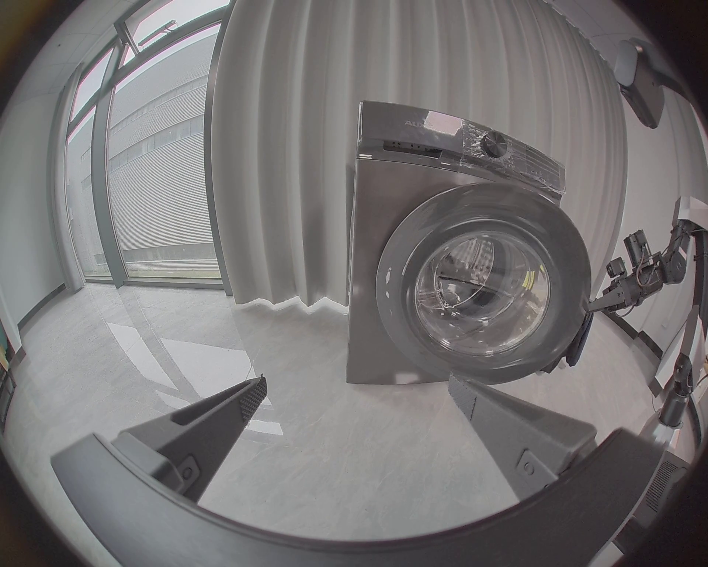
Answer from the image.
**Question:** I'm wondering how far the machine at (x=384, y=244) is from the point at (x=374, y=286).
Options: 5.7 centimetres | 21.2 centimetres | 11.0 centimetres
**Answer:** 11.0 centimetres

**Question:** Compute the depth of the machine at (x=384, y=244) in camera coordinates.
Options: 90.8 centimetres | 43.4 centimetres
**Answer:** 43.4 centimetres

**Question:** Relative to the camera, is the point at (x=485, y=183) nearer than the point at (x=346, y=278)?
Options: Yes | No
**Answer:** Yes

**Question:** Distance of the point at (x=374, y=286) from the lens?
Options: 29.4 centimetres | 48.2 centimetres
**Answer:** 48.2 centimetres

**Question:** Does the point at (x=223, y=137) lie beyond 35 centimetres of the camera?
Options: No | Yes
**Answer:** Yes

